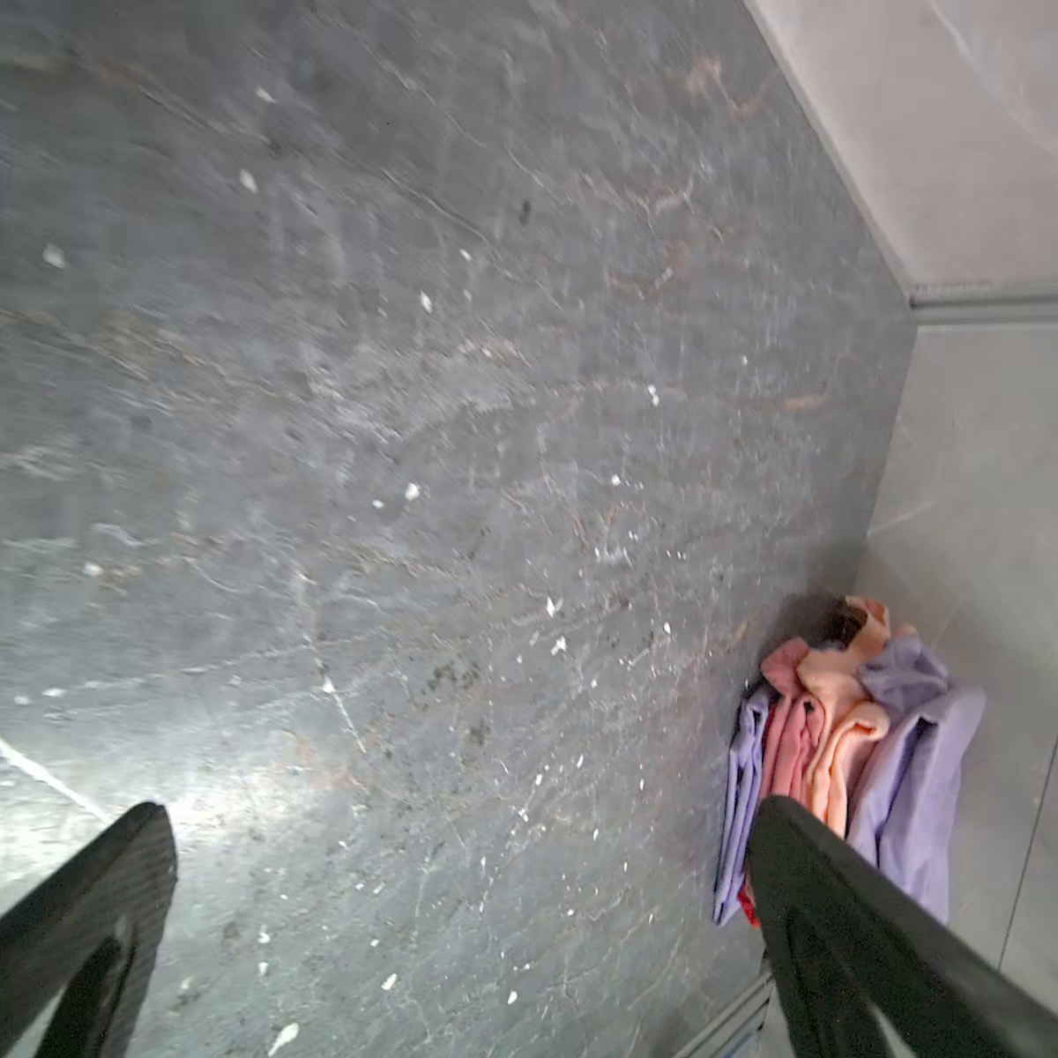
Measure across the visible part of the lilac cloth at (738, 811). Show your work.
Physical size ≈ 20.9 cm
Edges: (721, 923), (757, 688)
Size in pixels = √((757 − 721)² + (923 − 688)²) = 238 px
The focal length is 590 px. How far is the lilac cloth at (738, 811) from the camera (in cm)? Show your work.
Distance = focal length × physical size / size in pixels = 590 × 20.9 / 238 = 51.8 cm
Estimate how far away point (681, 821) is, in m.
0.46
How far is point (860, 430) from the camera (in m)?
0.59
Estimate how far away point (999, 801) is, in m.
0.59
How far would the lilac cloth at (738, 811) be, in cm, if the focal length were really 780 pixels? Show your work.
Distance = focal length × physical size / size in pixels = 780 × 20.9 / 238 = 68.5 cm
